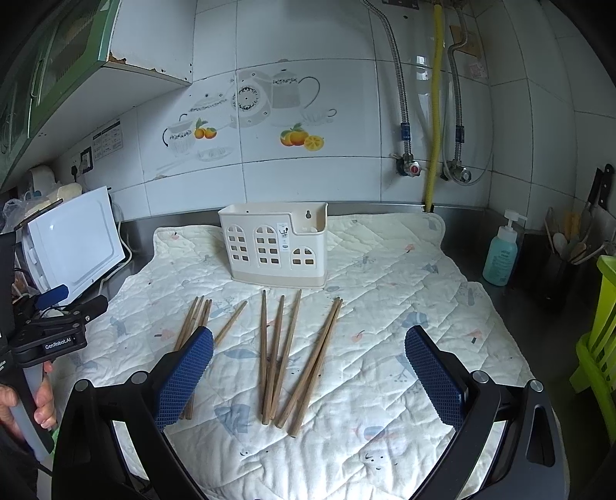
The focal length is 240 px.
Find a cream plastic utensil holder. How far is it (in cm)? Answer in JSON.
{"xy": [275, 245], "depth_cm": 40.2}
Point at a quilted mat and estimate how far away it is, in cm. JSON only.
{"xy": [405, 292], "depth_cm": 39.3}
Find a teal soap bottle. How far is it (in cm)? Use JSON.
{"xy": [501, 254], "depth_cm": 36.6}
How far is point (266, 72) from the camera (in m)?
0.417
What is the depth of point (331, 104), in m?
0.448
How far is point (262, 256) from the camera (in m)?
0.419
